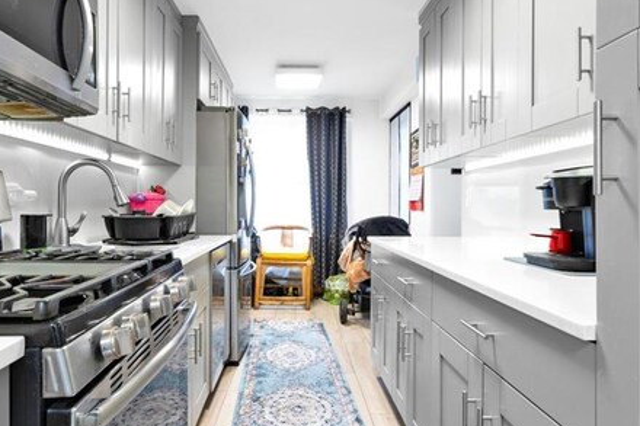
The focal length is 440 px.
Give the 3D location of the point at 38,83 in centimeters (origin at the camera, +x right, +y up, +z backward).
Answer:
(-70, 32, -107)

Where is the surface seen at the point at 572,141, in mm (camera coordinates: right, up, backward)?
(1038, 293, -1863)

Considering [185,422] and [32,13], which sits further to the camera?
[185,422]

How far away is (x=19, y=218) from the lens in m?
1.71

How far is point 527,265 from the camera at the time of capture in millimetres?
1587

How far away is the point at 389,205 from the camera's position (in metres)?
5.53

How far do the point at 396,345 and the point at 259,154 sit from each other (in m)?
3.65

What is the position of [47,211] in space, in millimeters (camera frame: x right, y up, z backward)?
(-1234, 6, -1934)

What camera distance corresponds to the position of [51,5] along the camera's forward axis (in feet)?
3.77

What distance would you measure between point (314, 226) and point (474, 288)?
417 cm

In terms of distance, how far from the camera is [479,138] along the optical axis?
2.08 metres

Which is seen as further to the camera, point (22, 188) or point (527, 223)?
point (527, 223)

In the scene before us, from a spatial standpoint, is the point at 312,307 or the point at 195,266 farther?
the point at 312,307

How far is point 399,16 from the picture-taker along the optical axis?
3.10m

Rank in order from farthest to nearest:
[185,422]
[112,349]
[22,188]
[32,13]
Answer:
[22,188] → [185,422] → [32,13] → [112,349]

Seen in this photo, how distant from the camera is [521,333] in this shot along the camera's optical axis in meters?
1.01

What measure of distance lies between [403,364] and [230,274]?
1314mm

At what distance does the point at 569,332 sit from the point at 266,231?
4.64 meters

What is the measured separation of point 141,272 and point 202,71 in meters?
2.51

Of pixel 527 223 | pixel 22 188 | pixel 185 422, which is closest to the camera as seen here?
pixel 185 422

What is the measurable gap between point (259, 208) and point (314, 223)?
0.71 m

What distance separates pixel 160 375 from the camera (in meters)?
1.12

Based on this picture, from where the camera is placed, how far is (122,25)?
6.72 ft
